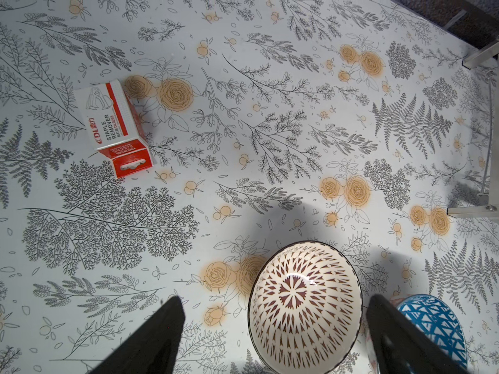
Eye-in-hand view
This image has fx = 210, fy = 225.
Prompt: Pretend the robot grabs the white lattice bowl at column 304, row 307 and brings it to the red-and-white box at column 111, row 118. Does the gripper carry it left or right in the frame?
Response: left

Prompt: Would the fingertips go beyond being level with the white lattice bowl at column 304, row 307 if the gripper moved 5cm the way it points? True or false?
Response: false

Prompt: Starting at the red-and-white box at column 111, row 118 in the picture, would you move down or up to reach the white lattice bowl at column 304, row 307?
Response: down

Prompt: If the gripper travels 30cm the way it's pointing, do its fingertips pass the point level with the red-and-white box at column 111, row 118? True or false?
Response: true

